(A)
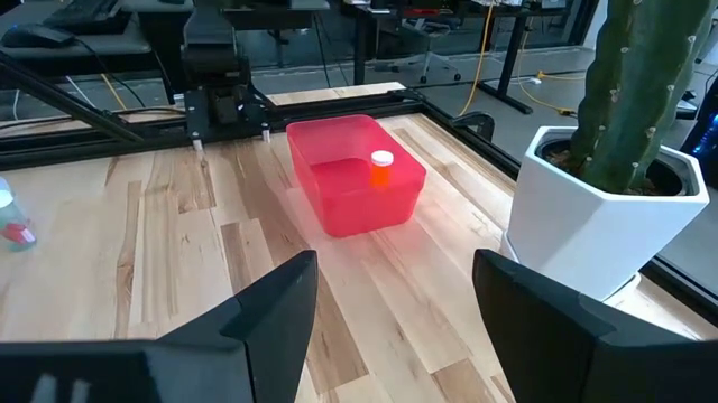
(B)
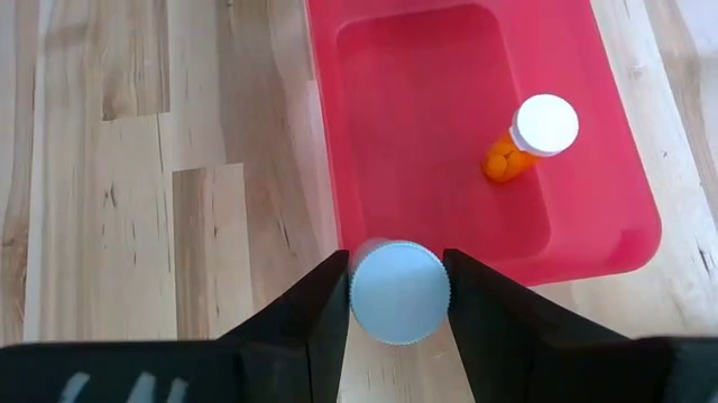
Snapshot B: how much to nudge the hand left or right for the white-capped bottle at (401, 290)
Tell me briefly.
Maybe 2 mm to the left.
